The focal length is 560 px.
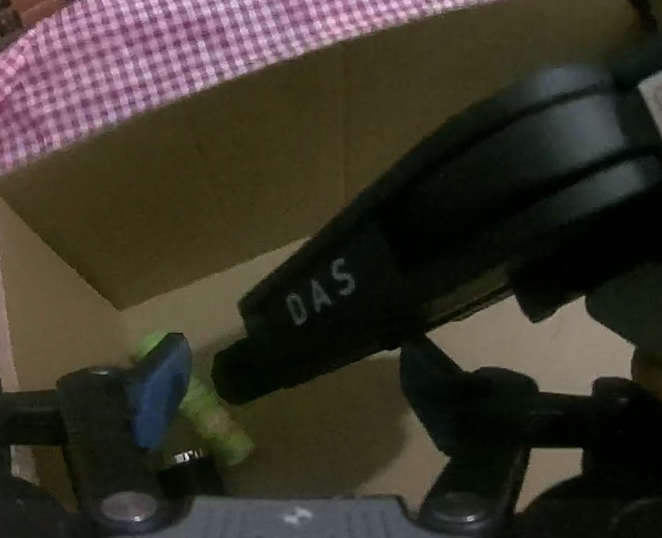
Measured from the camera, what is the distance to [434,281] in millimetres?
84

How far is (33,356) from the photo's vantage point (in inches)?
5.66

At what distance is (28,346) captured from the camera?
14.2 cm

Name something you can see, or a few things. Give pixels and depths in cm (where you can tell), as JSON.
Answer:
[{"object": "pink checked cloth", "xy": [215, 4], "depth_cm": 31.7}, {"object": "tube", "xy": [215, 415]}]

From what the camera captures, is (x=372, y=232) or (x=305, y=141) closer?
(x=372, y=232)

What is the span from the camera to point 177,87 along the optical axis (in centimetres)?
31.5

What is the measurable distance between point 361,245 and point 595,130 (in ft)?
0.133

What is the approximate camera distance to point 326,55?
0.181 metres

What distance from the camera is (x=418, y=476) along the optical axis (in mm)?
224

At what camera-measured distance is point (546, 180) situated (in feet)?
0.234

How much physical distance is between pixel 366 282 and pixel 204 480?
15.3cm

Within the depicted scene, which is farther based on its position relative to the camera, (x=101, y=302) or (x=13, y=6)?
(x=13, y=6)

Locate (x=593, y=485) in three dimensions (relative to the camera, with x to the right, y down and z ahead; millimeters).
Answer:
(37, 31, 68)

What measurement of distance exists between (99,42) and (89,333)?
200mm

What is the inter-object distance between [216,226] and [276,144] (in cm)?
4.9

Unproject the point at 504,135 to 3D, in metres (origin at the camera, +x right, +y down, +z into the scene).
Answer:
(0.024, -0.018, 0.074)

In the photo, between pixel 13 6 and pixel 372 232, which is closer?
pixel 372 232

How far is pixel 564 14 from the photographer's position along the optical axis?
212 millimetres
